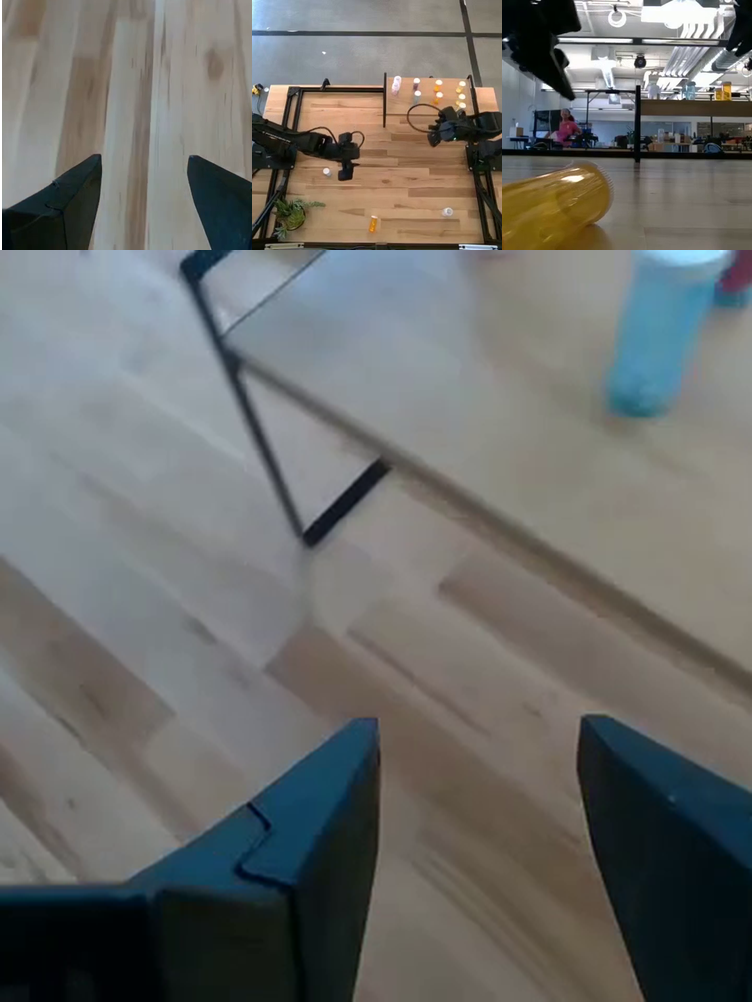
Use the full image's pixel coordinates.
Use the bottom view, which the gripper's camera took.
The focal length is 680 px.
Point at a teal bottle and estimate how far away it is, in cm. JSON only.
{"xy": [661, 332], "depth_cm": 20.4}
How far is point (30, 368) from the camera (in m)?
0.464
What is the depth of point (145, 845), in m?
0.324
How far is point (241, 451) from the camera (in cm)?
42.4
